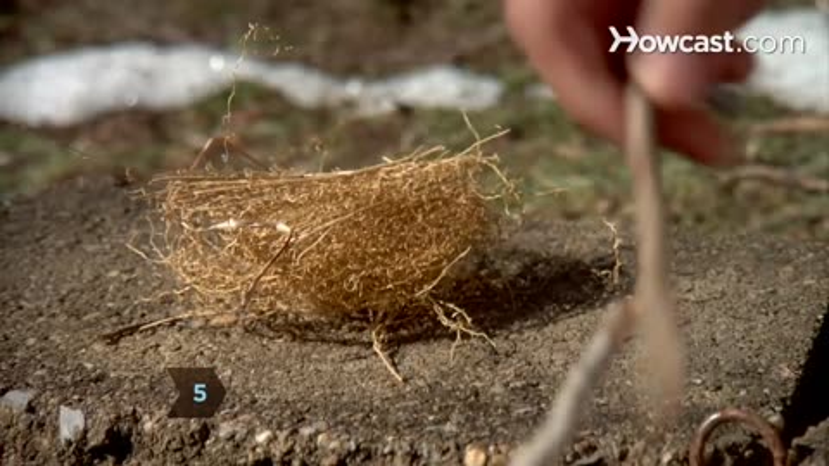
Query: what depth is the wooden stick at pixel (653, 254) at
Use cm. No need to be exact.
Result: 60cm
